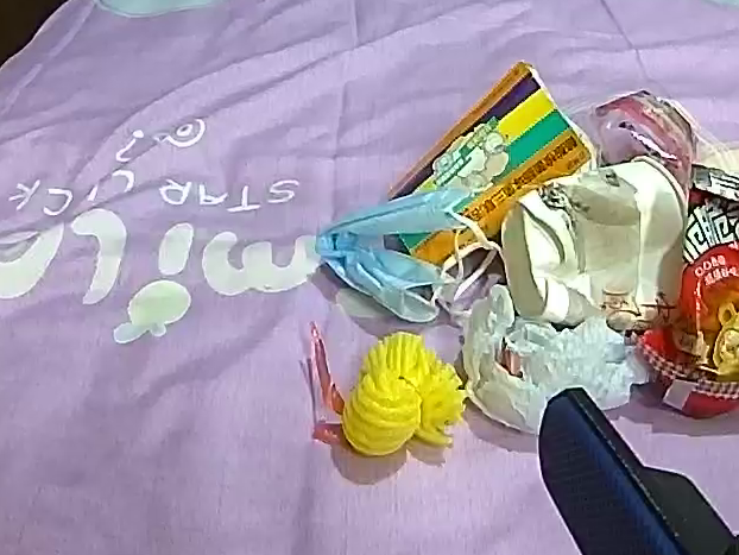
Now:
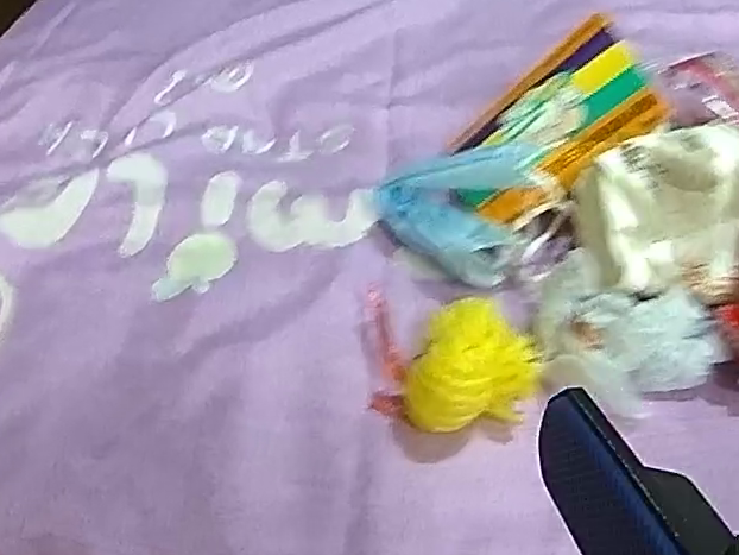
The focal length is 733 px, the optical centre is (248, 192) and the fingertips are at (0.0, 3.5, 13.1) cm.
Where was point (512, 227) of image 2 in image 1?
[443, 267]
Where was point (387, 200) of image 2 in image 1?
[328, 246]
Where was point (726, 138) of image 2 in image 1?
[646, 173]
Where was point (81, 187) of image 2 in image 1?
[48, 241]
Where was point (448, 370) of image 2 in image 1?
[377, 398]
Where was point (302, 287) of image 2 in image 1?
[250, 329]
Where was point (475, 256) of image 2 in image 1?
[410, 294]
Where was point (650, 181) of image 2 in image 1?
[570, 218]
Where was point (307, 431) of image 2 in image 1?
[256, 460]
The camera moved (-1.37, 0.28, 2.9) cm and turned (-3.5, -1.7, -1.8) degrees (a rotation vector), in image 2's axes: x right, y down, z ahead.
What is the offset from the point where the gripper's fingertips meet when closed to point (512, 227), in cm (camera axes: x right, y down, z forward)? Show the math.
Same point in image 1: (443, 267)
Lens distortion: too large to triangulate
Estimated depth: about 29.8 cm
Right of the camera: about 11.2 cm
Down from the camera: about 1.5 cm
From the fingertips = (right, down, depth) - fingertips = (11.2, 1.5, 29.8) - (0.0, 3.5, 13.1) = (11.2, -2.0, 16.7) cm
Would the fingertips close on that exact spot? no
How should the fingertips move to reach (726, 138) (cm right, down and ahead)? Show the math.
Same point in image 1: (646, 173)
Lens distortion: too large to triangulate
Estimated depth: about 27.4 cm
Right of the camera: about 21.2 cm
Down from the camera: about -2.4 cm
From the fingertips = (right, down, depth) - fingertips = (21.2, -2.4, 27.4) - (0.0, 3.5, 13.1) = (21.2, -5.9, 14.3) cm
Would the fingertips close on that exact spot? no
